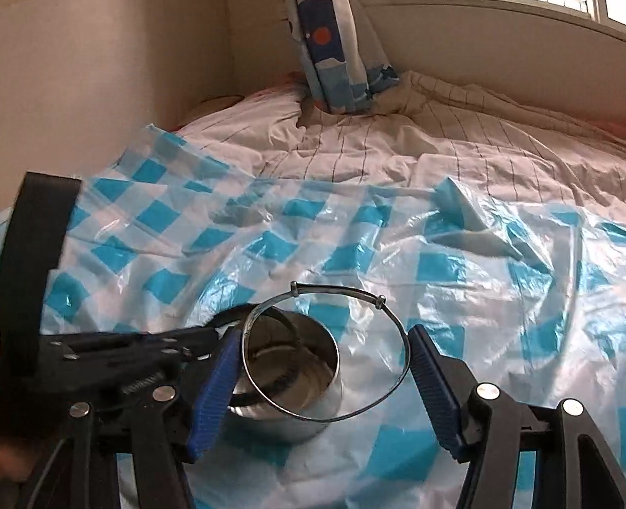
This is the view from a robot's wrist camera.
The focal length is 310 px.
<question>Which one's nearer, point (157, 130) or point (484, 212)?</question>
<answer>It looks like point (484, 212) is nearer.</answer>
<question>What's the z-distance of point (215, 296) from the camera? (Unit: cm)</question>
<answer>32.1 centimetres from the camera.</answer>
<question>Could you work out the distance between point (238, 89) and point (484, 212)? (Unit: cm)</question>
<answer>The distance is about 108.6 centimetres.</answer>
